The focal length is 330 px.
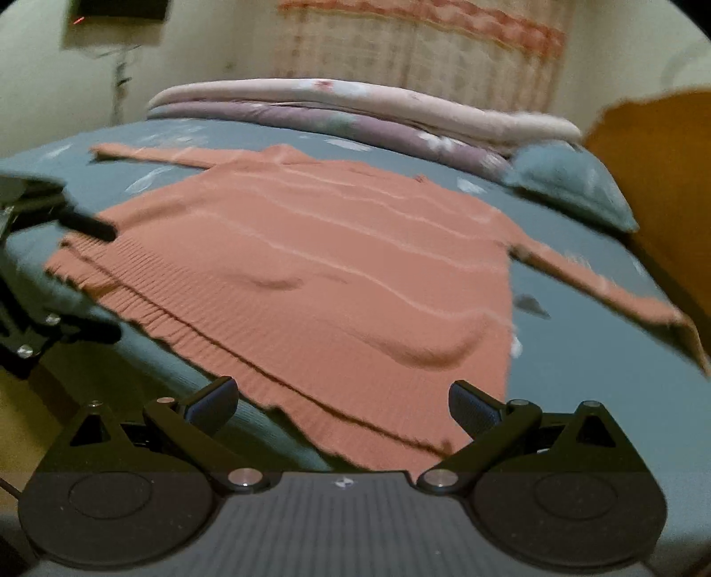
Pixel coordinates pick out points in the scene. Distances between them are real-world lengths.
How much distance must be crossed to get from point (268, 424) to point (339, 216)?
269 millimetres

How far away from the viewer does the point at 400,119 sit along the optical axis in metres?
0.968

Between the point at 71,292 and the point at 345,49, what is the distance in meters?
2.741

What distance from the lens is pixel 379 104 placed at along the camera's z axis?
0.950 m

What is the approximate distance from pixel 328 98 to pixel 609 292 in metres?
1.039

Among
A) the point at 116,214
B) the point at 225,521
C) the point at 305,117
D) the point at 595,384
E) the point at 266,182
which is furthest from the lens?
the point at 305,117

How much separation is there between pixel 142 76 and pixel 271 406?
233.8 centimetres

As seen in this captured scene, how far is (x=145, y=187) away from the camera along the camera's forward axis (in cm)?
42.0

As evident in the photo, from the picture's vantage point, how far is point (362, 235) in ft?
1.120

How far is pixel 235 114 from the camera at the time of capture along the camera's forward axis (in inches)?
43.16

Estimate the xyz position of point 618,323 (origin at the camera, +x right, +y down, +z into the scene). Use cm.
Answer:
(35.3, 2.5, 31.8)

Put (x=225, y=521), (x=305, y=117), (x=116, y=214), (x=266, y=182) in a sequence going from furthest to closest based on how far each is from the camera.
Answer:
(x=305, y=117), (x=266, y=182), (x=116, y=214), (x=225, y=521)

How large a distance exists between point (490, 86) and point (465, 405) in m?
2.636

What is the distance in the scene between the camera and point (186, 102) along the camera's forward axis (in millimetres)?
1162

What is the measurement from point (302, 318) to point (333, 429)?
0.085m

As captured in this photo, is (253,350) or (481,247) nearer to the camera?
(253,350)

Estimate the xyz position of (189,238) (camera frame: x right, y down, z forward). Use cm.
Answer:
(-14.8, -6.3, 28.6)

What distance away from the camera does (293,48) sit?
2138 millimetres

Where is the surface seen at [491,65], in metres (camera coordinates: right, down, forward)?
(1.077, -1.760, 1.785)

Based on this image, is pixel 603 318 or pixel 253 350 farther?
pixel 603 318

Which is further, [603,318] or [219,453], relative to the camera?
[603,318]

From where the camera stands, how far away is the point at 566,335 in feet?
0.912

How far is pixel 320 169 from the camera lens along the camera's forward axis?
57.0cm
